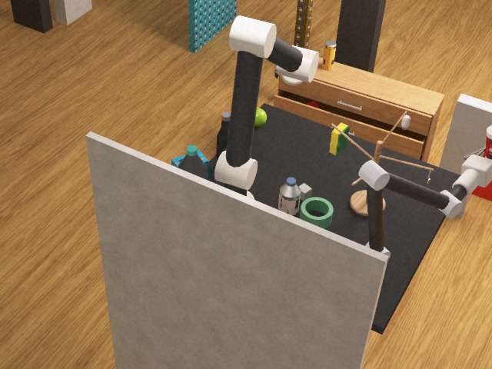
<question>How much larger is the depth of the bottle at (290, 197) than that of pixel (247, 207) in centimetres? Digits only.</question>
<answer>62</answer>
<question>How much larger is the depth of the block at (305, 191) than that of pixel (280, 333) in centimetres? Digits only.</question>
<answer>50</answer>
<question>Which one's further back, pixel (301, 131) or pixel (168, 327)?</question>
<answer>pixel (301, 131)</answer>
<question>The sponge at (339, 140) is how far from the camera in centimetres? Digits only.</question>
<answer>246</answer>
